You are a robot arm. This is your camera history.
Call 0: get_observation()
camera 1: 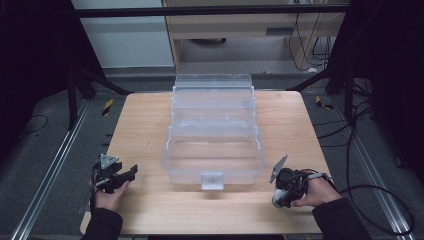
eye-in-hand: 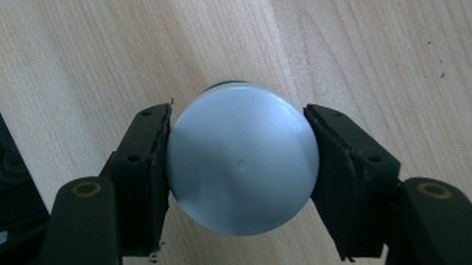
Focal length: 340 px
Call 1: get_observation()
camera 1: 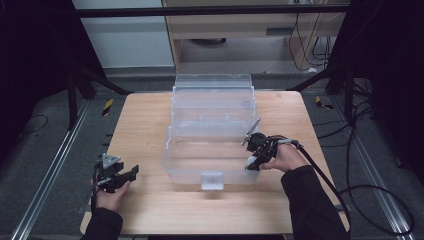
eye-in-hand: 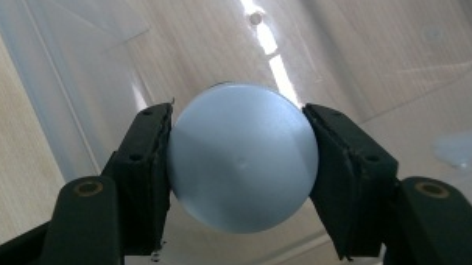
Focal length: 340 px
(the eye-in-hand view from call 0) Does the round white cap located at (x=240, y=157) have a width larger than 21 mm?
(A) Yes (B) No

A

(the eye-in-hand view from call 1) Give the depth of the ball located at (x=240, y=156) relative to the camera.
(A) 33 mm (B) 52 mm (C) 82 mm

C

